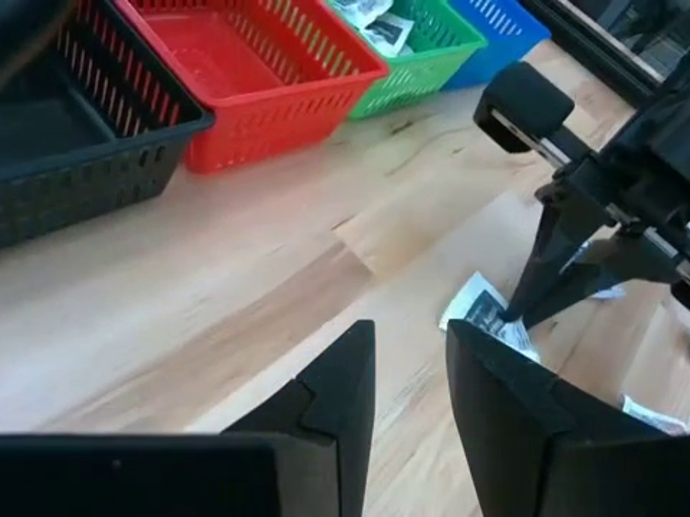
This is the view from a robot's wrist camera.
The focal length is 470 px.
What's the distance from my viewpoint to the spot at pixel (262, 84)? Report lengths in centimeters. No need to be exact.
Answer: It's roughly 29 cm from the lens.
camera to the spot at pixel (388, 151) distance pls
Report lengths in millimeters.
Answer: Somewhere near 303 mm.
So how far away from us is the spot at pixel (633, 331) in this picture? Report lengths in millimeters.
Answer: Looks like 286 mm.
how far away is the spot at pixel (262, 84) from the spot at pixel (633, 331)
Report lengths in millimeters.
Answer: Estimated: 282 mm.
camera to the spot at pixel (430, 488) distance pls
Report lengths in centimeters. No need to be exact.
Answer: 18 cm, roughly.
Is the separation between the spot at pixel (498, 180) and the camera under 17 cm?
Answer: nope
